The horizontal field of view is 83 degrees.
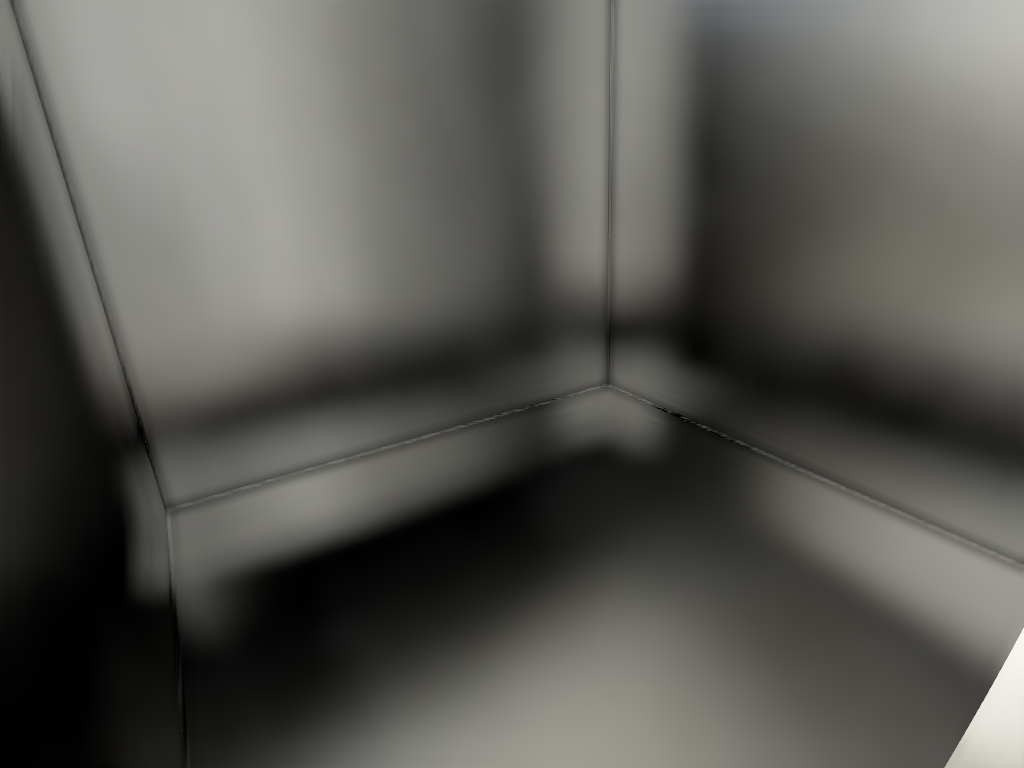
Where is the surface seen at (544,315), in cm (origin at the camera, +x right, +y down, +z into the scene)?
(1.7, -3.7, 31.1)

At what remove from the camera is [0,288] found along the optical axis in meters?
0.089

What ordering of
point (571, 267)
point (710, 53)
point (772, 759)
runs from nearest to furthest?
point (772, 759) < point (710, 53) < point (571, 267)

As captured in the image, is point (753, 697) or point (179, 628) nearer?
point (753, 697)

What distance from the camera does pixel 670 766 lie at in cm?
13.0

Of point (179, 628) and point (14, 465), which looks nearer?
point (14, 465)

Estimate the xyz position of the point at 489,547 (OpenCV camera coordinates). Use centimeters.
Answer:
(-0.8, 5.8, 20.8)

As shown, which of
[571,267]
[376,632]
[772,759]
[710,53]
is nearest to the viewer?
[772,759]

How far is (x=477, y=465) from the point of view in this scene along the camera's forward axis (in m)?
0.265

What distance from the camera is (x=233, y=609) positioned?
184 millimetres

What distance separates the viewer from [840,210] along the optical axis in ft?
0.686

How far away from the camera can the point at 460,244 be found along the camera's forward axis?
0.901ft

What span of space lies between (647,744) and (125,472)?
0.508ft

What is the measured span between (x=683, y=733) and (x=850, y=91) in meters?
0.206

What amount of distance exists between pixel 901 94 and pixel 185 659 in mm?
277

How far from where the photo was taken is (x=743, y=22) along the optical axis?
8.85 inches

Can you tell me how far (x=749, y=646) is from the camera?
16.1 centimetres

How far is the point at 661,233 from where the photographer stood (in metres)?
0.286

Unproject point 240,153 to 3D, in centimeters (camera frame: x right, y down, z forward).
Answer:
(-10.2, -8.7, 21.8)

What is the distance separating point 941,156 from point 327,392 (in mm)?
242

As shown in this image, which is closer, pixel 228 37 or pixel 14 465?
pixel 14 465

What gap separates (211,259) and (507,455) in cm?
14.8

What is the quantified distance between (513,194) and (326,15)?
0.105m
